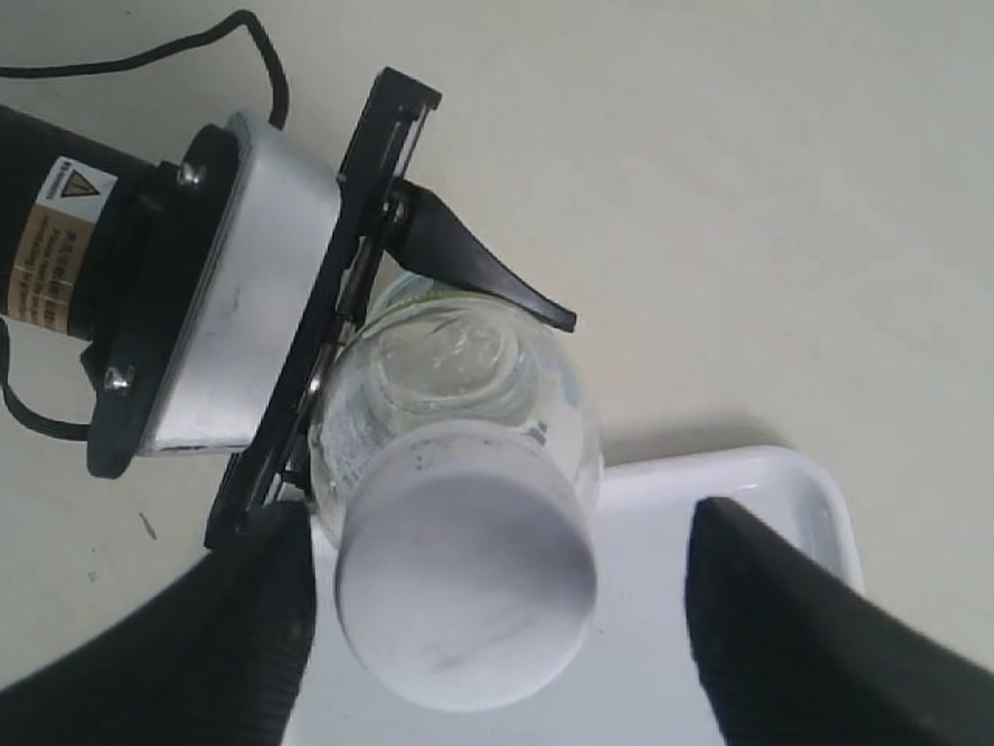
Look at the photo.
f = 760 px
The round white bottle cap at (468, 574) measures 0.037m across.
Along the camera's viewing axis, the label at (70, 201) is 0.200m out.
The white tray at (629, 690) and the round white bottle cap at (468, 574) are 0.250m apart.
Between the white tray at (629, 690) and the round white bottle cap at (468, 574), the one more in the foreground is the round white bottle cap.
